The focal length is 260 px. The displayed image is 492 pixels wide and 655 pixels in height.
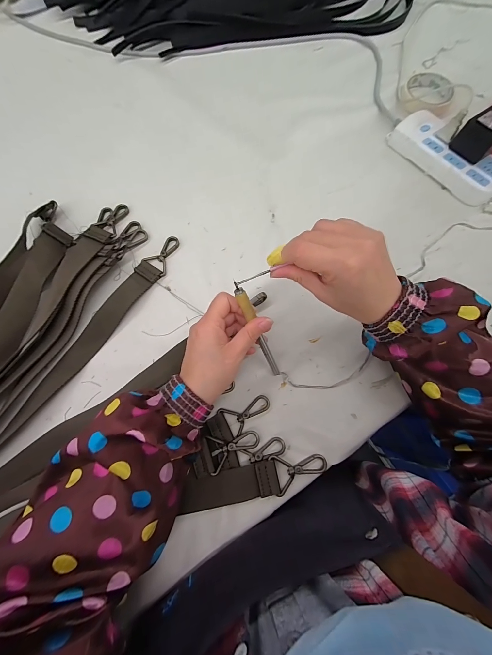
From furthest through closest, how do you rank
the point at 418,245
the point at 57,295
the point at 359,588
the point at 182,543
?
the point at 418,245
the point at 57,295
the point at 182,543
the point at 359,588

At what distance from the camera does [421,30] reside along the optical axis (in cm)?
54.2

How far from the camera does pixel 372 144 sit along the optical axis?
0.439 meters

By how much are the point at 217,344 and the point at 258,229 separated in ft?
0.729

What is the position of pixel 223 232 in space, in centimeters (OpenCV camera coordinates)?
(-3.4, -14.7, 39.4)

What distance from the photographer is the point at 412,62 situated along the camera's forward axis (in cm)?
50.6

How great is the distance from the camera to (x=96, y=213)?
394mm

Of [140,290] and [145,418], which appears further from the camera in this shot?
[140,290]

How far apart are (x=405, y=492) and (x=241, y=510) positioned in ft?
0.551

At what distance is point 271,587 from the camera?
0.728 feet

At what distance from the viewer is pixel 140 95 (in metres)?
0.489

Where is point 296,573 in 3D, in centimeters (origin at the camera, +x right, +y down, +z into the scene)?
(4.4, 21.7, 22.6)

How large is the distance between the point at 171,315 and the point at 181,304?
0.020 m

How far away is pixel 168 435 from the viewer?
0.225 m

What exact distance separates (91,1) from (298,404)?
87.2 centimetres

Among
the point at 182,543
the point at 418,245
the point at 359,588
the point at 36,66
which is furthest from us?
the point at 36,66

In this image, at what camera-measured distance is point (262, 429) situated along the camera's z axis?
306mm

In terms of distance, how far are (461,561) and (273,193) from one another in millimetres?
462

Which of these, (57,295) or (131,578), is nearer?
(131,578)

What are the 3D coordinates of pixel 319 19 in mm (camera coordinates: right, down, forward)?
(153, -638, 530)

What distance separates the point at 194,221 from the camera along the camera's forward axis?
0.402 metres

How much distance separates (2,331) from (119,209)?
23.3 centimetres

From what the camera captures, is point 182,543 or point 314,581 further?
point 182,543
